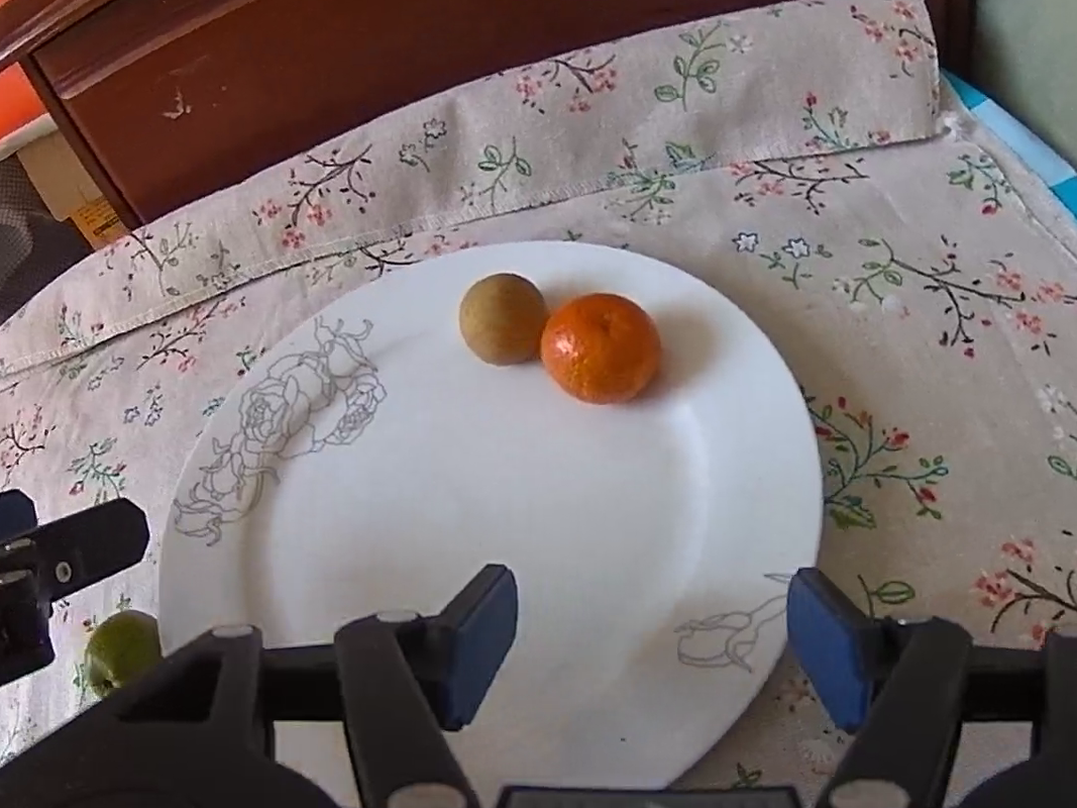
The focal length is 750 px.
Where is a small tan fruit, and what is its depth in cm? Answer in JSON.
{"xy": [502, 316], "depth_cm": 22.7}
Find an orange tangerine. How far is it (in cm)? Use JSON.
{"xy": [601, 344], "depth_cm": 20.8}
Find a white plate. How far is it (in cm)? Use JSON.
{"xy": [477, 514], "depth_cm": 20.9}
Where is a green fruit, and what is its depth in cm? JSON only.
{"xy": [120, 645], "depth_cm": 16.7}
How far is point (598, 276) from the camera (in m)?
0.247
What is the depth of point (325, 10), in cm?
26.2
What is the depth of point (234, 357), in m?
0.277
